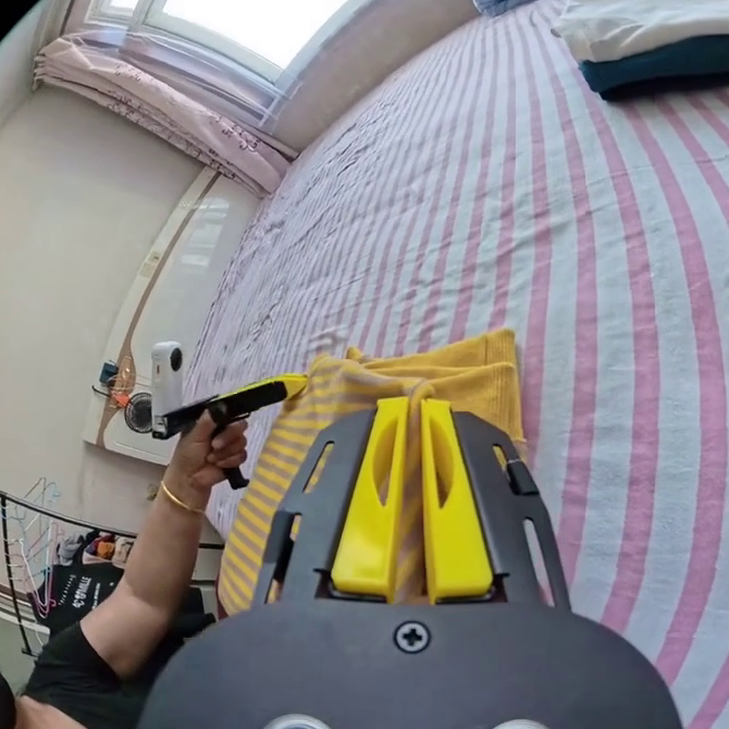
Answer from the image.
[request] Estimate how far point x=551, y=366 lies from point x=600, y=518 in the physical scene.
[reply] 4.8 inches
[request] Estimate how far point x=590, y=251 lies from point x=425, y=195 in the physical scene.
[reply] 13.8 inches
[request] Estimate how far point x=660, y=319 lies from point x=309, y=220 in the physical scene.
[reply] 44.8 inches
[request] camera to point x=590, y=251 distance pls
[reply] 8.4 inches
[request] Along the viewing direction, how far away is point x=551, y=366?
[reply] 8.4 inches
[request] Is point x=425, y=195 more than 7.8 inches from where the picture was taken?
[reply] yep
